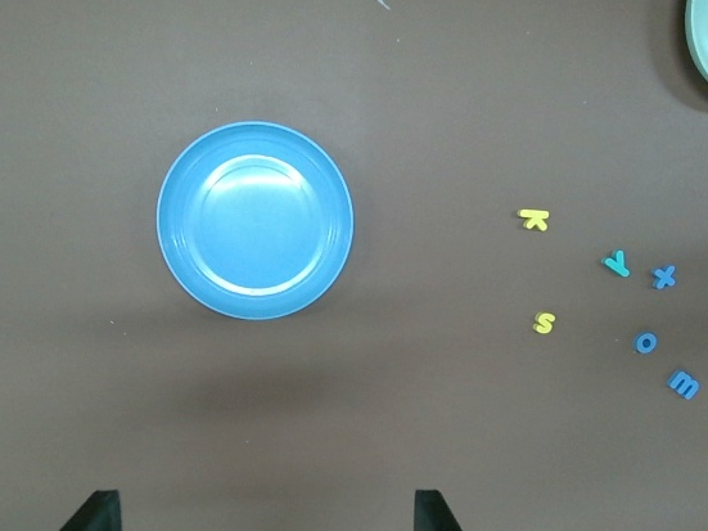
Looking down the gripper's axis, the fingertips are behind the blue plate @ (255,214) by 0.364 m.
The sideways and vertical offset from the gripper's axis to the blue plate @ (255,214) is 0.038 m to the left and 0.133 m up.
